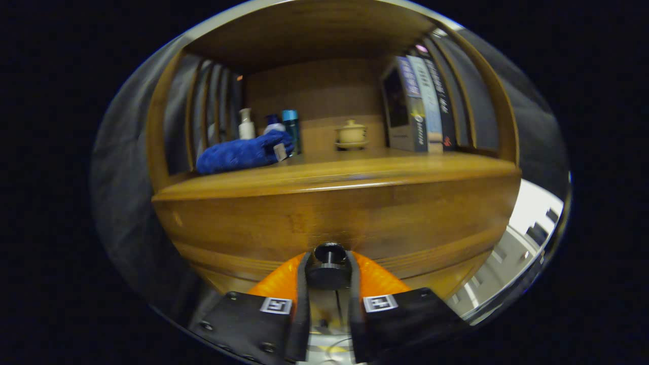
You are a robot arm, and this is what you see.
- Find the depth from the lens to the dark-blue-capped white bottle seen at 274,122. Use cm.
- approximately 40.7cm
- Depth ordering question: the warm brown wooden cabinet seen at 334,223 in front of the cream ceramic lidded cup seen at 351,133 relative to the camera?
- yes
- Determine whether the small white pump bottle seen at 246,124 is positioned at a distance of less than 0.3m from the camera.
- no
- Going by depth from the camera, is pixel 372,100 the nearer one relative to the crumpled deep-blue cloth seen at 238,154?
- no
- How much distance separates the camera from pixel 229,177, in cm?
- approximately 19.1cm
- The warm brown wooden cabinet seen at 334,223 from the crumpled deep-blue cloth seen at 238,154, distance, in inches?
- approximately 8.5in
